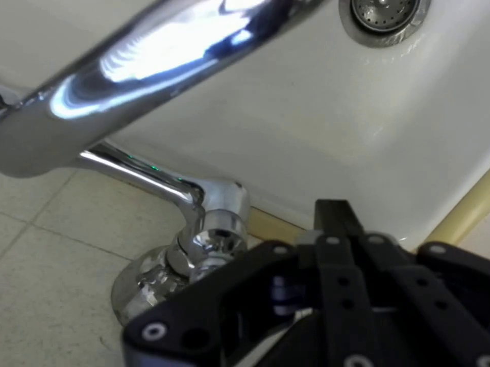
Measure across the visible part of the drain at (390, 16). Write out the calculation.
Real size ≈ 7.0 cm
Endpoints: (356, 16), (411, 16)
Size in pixels = 411 - 356 = 55 px
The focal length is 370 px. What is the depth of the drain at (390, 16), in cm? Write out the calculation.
Depth = focal length × real size / size in pixels = 370 × 7.0 / 55 = 47.1 cm
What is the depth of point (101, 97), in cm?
12.9
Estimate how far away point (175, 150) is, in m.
0.387
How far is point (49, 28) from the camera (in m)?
0.406
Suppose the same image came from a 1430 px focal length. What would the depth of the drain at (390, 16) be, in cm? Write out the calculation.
Depth = focal length × real size / size in pixels = 1430 × 7.0 / 55 = 182.0 cm
